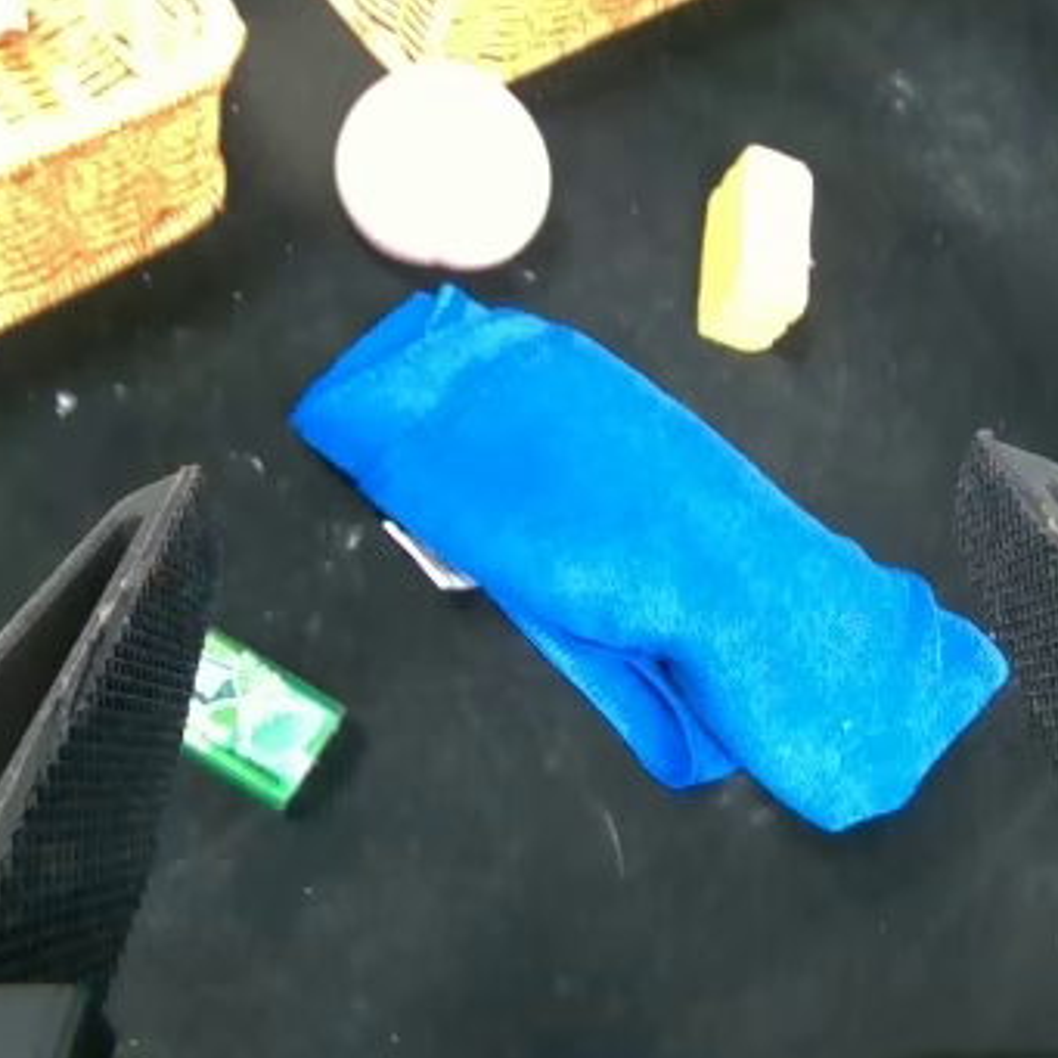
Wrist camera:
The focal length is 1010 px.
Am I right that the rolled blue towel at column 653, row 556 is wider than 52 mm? Yep.
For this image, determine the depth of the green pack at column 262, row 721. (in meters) 0.254 m from the camera.
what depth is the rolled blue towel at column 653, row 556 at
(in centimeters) Roughly 26.6 cm from the viewpoint.
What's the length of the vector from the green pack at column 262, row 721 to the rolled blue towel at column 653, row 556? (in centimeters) It's about 11.0 cm.
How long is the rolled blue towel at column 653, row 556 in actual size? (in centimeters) 19.9 cm.
